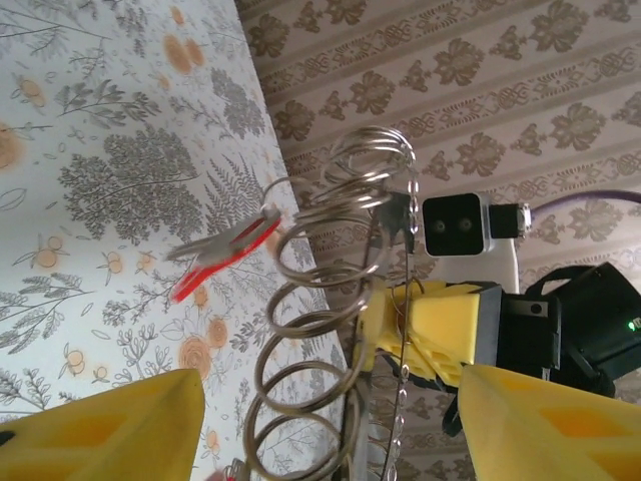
how much to move the arm left or right and up or down so it lines up with the wallpaper located at [138, 144]
Measure in centimetres.
The move is 15.5 cm left and 0.4 cm up.
What is the depth value of the wallpaper located at [138, 144], in centimetres?
Depth: 31.9 cm.
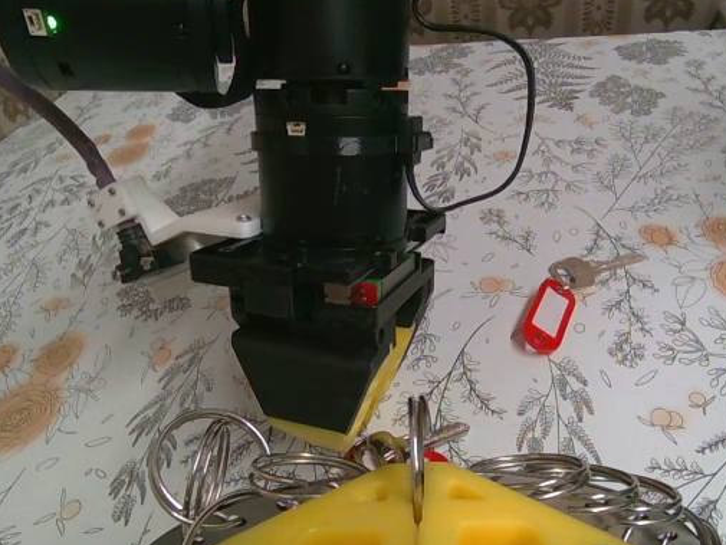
What is the depth value of the red-tagged key located at [549, 315], in centimetres?
Depth: 29.1 cm.
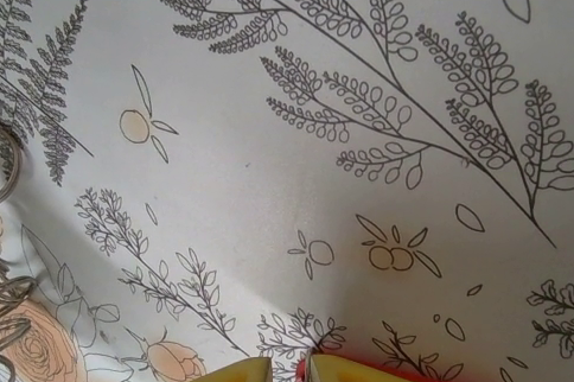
What is the depth value of the wallpaper located at [362, 138], in centimetres?
Depth: 8.8 cm.
